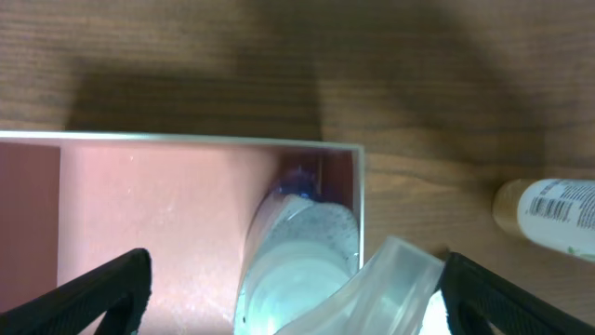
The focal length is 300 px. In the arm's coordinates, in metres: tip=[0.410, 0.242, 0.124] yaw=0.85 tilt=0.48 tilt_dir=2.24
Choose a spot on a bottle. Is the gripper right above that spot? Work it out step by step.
Bottle: at (542, 208)
Going straight down, the gripper lands at: (291, 268)
Error right in the picture ≈ 0.175 m
Error up in the picture ≈ 0.013 m
Picture right, in the arm's axes = (cos(yaw), sin(yaw)) = (cos(0.85), sin(0.85)) = (0.660, 0.751)
Picture up, in the arm's axes = (-sin(yaw), cos(yaw)) = (-0.751, 0.660)
Move = error right · picture right + error up · picture up = 0.175 · (0.660, 0.751) + 0.013 · (-0.751, 0.660) = (0.106, 0.140) m
New position = tip + move = (0.410, 0.242) + (0.106, 0.140) = (0.516, 0.382) m
Length of the move = √(0.106² + 0.140²) = 0.176 m
Lined up (within 0.02 m)? 0.176 ≥ 0.02, so no
